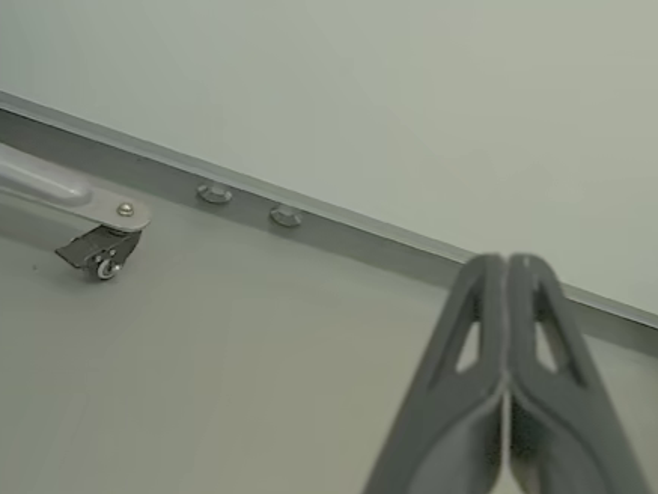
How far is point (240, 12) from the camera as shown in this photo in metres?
0.723

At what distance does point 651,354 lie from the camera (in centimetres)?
93.6

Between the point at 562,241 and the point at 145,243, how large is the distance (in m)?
0.456

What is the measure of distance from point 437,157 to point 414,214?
0.079 m

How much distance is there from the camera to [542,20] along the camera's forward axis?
686 mm

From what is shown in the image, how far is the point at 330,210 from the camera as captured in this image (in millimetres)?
842

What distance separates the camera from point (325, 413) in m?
0.711

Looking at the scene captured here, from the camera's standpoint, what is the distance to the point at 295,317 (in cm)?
80.1

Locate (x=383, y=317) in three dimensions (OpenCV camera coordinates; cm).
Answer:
(6.3, 7.9, 84.3)

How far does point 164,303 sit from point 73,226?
4.27 inches

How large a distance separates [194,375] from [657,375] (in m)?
0.579

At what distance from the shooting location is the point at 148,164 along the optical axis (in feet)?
3.032

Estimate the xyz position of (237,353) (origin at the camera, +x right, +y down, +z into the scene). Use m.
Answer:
(-0.084, 0.101, 0.737)

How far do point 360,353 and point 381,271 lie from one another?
14.8 centimetres

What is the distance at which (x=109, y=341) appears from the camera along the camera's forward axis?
707 millimetres

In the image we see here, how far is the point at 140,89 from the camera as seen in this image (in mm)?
785

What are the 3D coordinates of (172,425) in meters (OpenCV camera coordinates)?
(-0.127, 0.149, 0.656)

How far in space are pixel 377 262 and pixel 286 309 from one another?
6.30 inches
